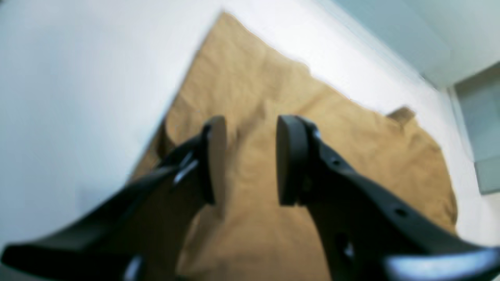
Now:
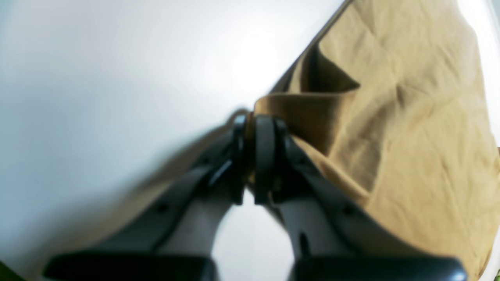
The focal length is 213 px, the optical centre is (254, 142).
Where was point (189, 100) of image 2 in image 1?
[33, 212]
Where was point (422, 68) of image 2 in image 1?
[245, 115]
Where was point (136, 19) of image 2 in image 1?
out of view
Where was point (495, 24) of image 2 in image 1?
[329, 51]
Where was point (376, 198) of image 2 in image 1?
[231, 222]
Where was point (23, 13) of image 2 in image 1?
out of view
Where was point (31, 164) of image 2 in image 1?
out of view
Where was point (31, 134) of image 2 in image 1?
out of view
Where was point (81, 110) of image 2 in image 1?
out of view
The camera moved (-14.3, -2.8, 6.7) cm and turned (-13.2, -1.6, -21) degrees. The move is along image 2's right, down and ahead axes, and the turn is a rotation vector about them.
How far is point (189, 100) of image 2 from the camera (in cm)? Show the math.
Same point in image 1: (33, 212)
Lens distortion: too large to triangulate
Estimated depth ≈ 10.9 cm
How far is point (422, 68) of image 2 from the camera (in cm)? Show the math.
Same point in image 1: (245, 115)
Lens distortion: small
With the camera's turn undone = (245, 115) rotated by (13.2, 1.6, 21) degrees = (271, 63)
Disparity in x = 271 - 422 = -151 px
Pixels from centre = 271 - 254 = 17 px
Depth = (focal length × move right - pixels from centre × move ahead) / disparity = (213 × (-14.3) - 17 × 6.7) / (-151) = (-3045.9 - 113.9) / (-151) = -3159.8 / (-151) = 20.9 cm
